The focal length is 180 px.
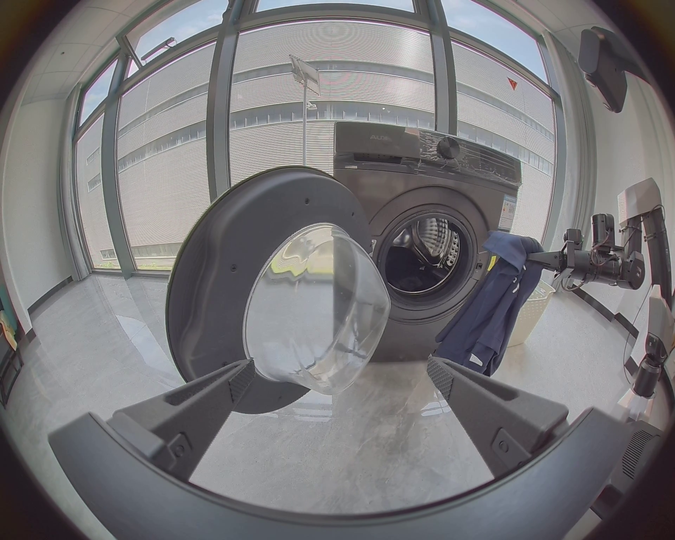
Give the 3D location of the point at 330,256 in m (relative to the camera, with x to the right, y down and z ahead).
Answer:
(-0.011, -0.019, 0.277)

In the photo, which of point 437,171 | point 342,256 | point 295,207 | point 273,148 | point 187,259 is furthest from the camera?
point 273,148

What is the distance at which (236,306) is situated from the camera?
0.19 meters

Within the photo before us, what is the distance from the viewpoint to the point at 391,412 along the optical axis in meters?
0.51

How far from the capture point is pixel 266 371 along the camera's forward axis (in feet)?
0.77

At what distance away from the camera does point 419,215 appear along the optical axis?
455 millimetres

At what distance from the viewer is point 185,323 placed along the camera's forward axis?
0.499 ft

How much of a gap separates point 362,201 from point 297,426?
2.324ft

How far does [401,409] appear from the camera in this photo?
0.52 m

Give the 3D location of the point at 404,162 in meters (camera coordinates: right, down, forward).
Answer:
(0.165, -0.263, 0.394)

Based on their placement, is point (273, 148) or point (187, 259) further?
point (273, 148)

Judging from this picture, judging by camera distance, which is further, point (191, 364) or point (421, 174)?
point (421, 174)

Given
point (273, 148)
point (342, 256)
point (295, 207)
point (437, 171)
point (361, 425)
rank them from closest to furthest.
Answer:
point (295, 207) < point (342, 256) < point (437, 171) < point (361, 425) < point (273, 148)

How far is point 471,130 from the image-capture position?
89.1 cm

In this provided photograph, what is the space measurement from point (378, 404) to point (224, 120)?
171.9 centimetres

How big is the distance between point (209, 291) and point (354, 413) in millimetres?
616

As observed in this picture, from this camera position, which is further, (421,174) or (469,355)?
(421,174)

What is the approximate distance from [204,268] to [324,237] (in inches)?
6.54

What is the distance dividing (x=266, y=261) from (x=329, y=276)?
104 mm

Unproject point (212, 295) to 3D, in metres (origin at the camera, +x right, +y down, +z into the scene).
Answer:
(-0.125, 0.026, 0.160)

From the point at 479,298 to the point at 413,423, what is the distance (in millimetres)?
479

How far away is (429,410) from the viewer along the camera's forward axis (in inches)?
19.75

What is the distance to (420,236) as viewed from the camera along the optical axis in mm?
767
